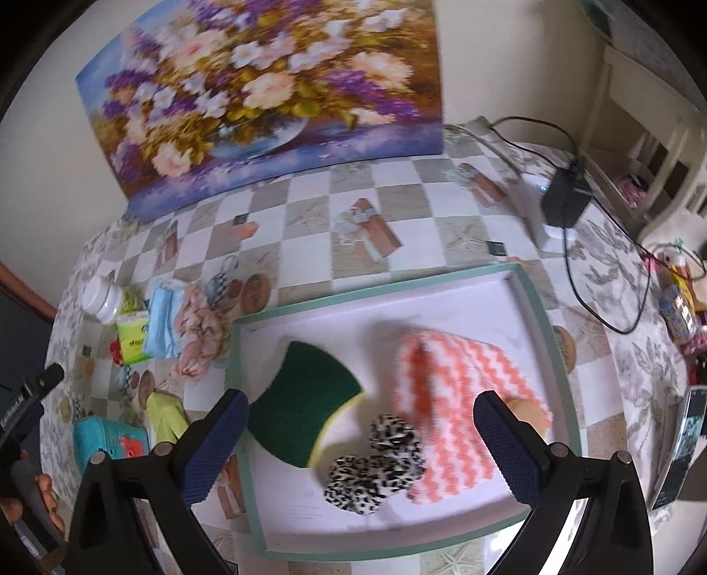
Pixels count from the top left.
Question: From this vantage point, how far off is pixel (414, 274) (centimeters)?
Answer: 27.8 centimeters.

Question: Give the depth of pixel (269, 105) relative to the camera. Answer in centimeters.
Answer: 29.1 centimeters.

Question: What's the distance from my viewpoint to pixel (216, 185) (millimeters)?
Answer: 384 millimeters.

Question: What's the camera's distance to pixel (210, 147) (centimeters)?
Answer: 32.7 centimeters.

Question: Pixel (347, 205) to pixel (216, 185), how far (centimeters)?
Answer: 24.9 centimeters.

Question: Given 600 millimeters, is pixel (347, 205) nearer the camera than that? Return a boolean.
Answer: True

